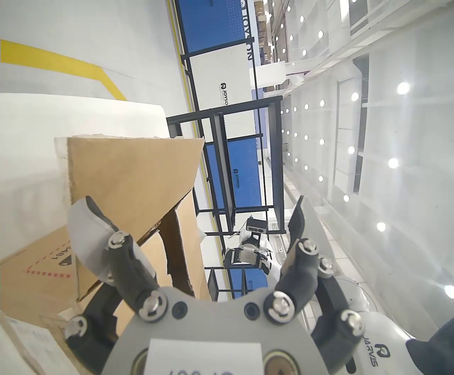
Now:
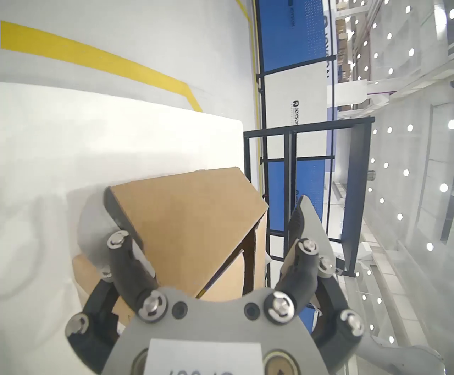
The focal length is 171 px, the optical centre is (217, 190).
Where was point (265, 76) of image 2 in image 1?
[190, 58]
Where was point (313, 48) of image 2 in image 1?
[235, 30]
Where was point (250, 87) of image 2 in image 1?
[176, 69]
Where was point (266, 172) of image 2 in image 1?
[206, 155]
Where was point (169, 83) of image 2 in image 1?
[77, 67]
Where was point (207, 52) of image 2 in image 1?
[121, 31]
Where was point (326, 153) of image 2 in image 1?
[256, 132]
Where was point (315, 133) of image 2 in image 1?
[245, 114]
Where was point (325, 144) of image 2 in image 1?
[254, 123]
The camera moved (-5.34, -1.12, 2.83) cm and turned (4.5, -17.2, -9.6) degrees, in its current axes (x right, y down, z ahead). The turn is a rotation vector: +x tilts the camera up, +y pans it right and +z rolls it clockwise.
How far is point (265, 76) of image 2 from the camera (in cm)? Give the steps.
Match in image 1: (190, 58)
Lens distortion: too large to triangulate
Estimated depth ≈ 260.2 cm
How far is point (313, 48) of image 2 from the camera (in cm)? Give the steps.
Match in image 1: (235, 30)
Lens distortion: too large to triangulate
Estimated depth ≈ 221.0 cm
